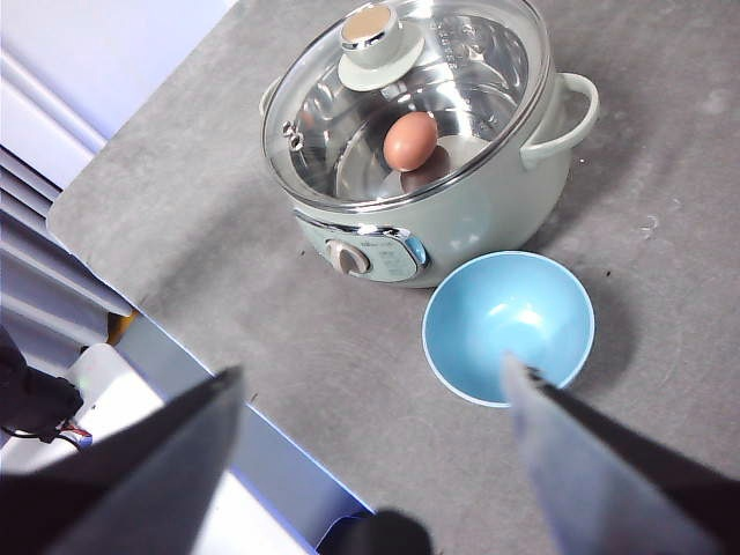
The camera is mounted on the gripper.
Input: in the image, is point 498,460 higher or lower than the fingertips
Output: In the image, point 498,460 appears lower than the fingertips.
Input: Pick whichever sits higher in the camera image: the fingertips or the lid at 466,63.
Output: In the camera image, the lid at 466,63 appears higher than the fingertips.
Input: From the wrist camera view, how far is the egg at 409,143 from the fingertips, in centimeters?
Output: Looks like 34.9 centimeters.
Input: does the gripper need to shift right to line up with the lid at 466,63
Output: yes
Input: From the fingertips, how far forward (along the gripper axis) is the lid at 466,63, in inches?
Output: The lid at 466,63 is 14.9 inches ahead.
